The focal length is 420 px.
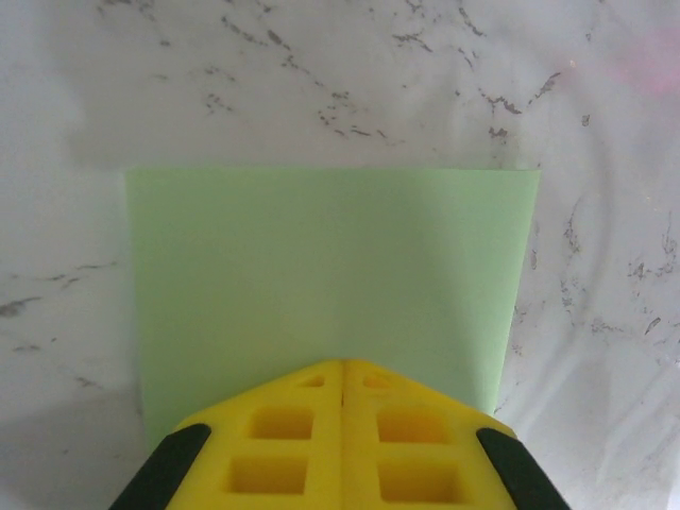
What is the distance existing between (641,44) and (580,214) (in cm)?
5.4

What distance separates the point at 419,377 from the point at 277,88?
76 millimetres

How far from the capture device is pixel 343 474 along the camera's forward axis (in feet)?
0.173

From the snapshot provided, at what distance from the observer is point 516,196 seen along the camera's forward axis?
0.109m

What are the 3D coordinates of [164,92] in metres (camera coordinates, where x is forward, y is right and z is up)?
(0.060, -0.025, 0.023)

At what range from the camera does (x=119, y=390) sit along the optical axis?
2.64 inches

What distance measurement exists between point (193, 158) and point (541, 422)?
0.155 meters

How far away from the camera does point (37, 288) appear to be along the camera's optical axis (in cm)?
5.7

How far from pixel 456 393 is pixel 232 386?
0.067 meters

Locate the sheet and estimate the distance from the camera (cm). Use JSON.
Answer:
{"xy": [329, 260], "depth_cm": 8.1}

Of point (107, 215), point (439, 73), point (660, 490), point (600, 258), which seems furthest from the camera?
point (660, 490)

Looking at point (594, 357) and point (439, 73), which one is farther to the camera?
point (594, 357)

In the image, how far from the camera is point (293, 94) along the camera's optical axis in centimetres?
7.0

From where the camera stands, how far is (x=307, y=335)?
83 millimetres

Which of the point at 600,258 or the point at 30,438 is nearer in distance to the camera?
the point at 30,438

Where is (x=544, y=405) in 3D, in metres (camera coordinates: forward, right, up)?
(0.152, 0.076, -0.056)

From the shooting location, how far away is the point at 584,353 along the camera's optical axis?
160 millimetres

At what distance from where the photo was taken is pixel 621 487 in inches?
9.13
